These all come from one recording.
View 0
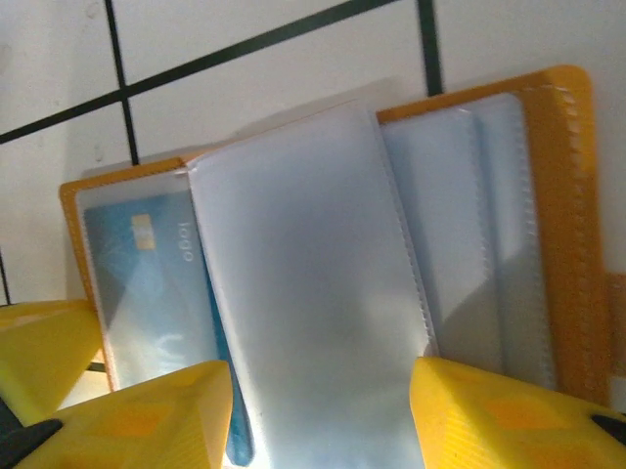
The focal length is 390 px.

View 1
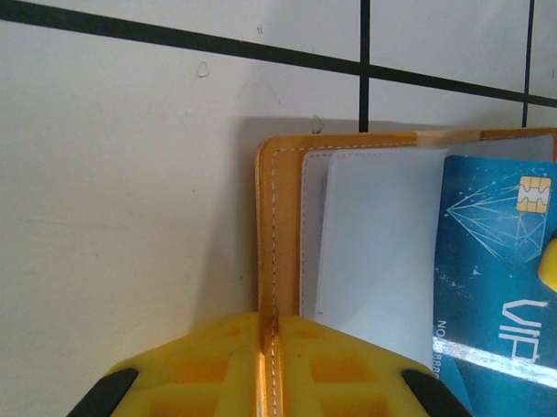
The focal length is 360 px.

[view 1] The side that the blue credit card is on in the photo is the right.
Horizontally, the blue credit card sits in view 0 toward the left.
